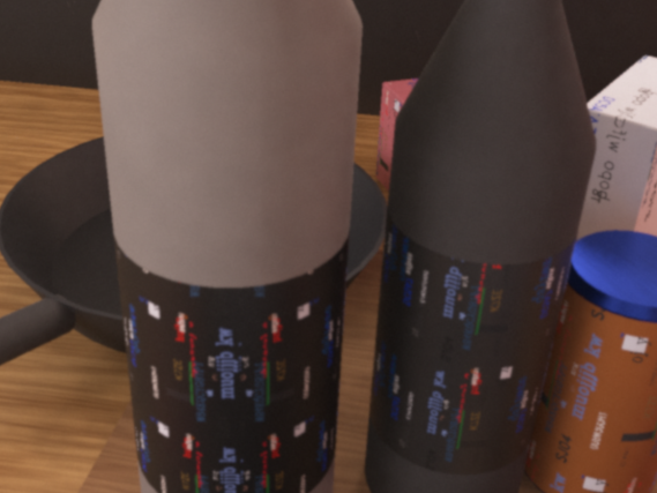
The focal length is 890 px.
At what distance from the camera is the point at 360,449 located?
1.478ft

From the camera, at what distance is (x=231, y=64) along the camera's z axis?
0.841 feet

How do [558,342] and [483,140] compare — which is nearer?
[483,140]

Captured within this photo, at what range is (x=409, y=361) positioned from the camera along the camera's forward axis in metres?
0.365

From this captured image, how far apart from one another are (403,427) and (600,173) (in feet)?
0.507

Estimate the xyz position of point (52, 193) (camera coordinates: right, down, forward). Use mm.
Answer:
(-184, -35, 593)

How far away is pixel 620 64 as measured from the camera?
0.798 m

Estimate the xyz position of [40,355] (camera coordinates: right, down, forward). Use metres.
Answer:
(-0.162, 0.061, 0.504)

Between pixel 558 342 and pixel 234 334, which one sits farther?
pixel 558 342

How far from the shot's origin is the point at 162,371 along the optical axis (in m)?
0.327

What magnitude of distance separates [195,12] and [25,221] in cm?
34.6

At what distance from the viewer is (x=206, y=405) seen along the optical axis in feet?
1.078

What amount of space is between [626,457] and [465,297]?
0.125 m

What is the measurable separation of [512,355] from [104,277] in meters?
0.297

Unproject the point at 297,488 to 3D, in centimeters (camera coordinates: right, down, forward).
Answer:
(-1.3, 9.9, 36.6)

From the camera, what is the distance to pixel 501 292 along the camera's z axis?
33.3 centimetres

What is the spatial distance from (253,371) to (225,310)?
0.030 meters

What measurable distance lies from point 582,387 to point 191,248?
19.0 cm

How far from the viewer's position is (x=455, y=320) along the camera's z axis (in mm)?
342

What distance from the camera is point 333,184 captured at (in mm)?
299
